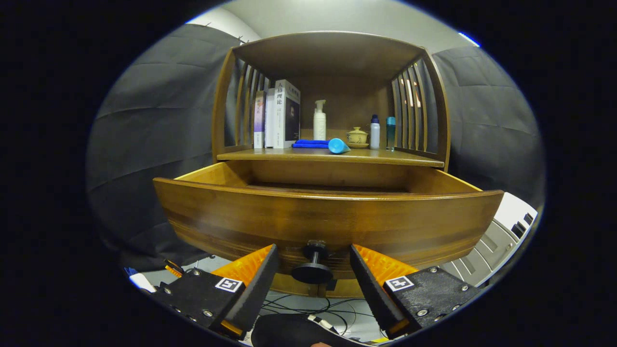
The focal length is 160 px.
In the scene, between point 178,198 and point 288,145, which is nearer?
point 178,198

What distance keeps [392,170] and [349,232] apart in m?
0.353

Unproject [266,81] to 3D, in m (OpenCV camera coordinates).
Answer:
(-0.196, -0.476, 0.522)

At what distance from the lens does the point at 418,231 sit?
5.12 inches

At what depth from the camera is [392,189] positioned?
0.429 metres

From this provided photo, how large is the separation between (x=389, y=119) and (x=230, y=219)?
0.576m

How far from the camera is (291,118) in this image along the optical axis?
496 mm

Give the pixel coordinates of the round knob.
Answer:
[312, 272]

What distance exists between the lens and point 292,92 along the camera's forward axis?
18.69 inches

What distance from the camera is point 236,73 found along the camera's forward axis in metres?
0.774

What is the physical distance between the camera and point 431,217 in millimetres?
124

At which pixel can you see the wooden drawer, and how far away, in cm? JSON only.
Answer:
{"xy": [328, 217], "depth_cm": 13.3}

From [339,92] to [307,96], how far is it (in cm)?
13.5

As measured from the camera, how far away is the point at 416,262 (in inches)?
5.62

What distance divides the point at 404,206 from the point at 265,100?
0.529 meters

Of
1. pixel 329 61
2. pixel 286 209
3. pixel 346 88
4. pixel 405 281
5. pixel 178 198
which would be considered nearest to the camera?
pixel 405 281

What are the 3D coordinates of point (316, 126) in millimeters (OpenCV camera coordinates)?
(13, -211, 512)

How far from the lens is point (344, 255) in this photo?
0.144 meters

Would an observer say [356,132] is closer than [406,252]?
No
